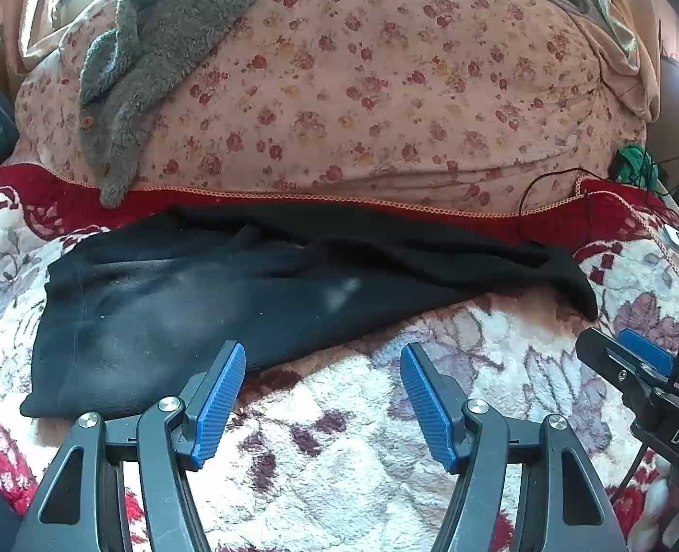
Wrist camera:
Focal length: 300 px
[request] Along the viewing direction, how far away is the spot at pixel (154,222)? [inches]
[reply] The camera is 12.6 in from the spot at pixel (154,222).
[request] Along the viewing direction, how far away is the spot at pixel (247,310)? [inches]
[reply] The camera is 9.0 in from the spot at pixel (247,310).
[request] Along the viewing direction, how far away is the floral bed blanket at (348,448)? [inches]
[reply] The camera is 6.5 in from the floral bed blanket at (348,448).
[request] Along the viewing direction, how far away is the black pants at (209,314)? [inches]
[reply] The camera is 8.6 in from the black pants at (209,314).
[request] Along the viewing direction, how far away is the spot at pixel (447,453)? [inches]
[reply] The camera is 2.6 in from the spot at pixel (447,453).
